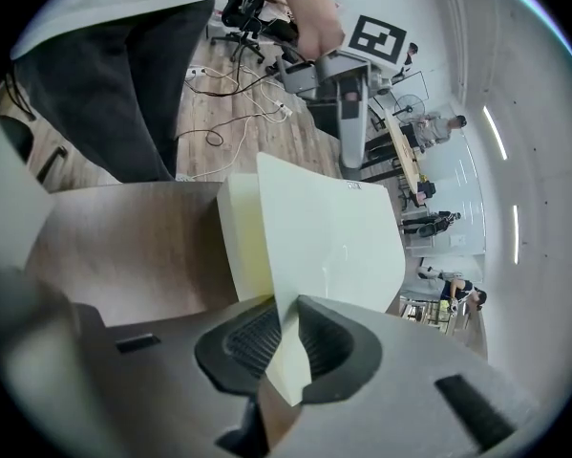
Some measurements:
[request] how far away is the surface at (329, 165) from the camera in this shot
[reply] 151.5 centimetres
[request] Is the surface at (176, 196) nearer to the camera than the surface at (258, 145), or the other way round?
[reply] the surface at (176, 196)
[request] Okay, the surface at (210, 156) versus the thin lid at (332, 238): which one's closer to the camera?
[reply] the thin lid at (332, 238)
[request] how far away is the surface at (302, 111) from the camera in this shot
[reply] 134.5 centimetres
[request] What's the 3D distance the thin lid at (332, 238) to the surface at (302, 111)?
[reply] 180.3 centimetres
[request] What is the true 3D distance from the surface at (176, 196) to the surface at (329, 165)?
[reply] 166.8 centimetres
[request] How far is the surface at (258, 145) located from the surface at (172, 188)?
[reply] 111.2 centimetres
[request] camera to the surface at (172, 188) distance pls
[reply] 11.6 centimetres
